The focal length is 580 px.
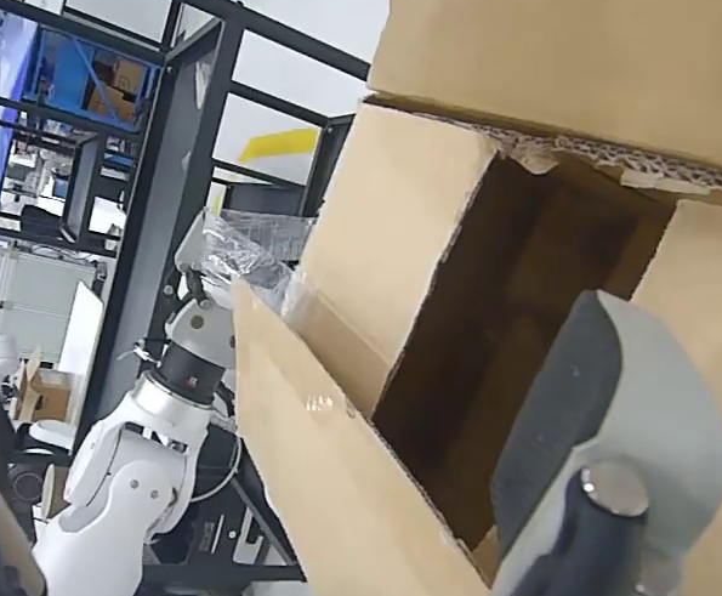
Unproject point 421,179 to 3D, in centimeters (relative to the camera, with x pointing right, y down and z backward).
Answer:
(2.8, -5.6, -29.3)

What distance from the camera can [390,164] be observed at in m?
0.316

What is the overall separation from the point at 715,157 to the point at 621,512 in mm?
134

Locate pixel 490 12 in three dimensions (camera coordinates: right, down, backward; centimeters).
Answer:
(5.5, -12.0, -24.8)

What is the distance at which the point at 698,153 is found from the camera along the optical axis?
0.175 metres

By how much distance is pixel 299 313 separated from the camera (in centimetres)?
36.9

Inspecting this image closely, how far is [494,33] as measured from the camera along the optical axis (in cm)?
24.6

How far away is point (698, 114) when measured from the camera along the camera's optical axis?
0.576ft

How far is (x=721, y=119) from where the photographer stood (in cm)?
17.1

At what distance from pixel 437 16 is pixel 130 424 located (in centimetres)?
40.9

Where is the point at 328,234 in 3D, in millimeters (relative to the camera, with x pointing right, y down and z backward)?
(-22, -35, -360)

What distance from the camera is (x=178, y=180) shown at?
2.481 feet

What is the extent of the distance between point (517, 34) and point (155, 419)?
416 millimetres

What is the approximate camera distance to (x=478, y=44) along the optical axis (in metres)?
0.254

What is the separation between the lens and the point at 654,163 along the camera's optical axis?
19.2cm
